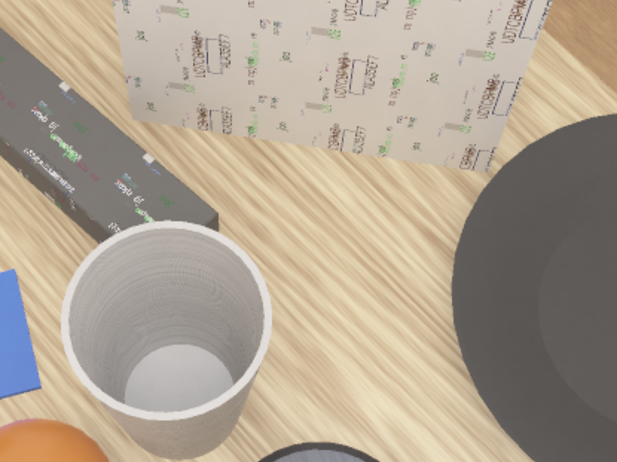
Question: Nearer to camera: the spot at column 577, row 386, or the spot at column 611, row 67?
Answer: the spot at column 577, row 386

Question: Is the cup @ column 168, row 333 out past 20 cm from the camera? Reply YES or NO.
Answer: YES

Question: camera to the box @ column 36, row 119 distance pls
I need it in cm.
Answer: about 62 cm

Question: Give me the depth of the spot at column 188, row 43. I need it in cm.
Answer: about 58 cm

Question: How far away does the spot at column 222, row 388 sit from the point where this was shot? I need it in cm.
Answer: about 60 cm

